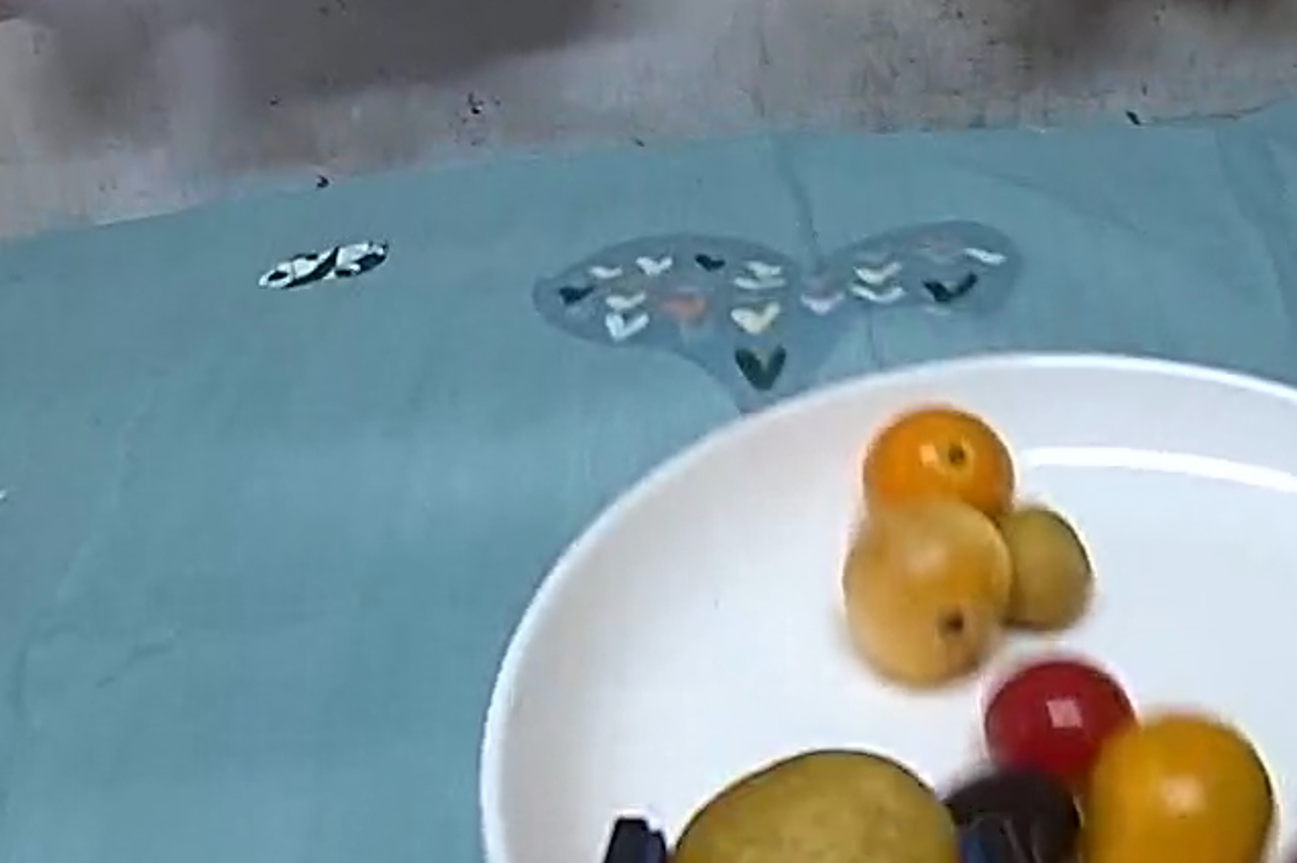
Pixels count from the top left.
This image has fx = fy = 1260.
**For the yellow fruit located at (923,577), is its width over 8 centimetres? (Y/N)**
N

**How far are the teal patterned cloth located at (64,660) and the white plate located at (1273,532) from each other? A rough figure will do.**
32 centimetres

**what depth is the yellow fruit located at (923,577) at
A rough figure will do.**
26 centimetres

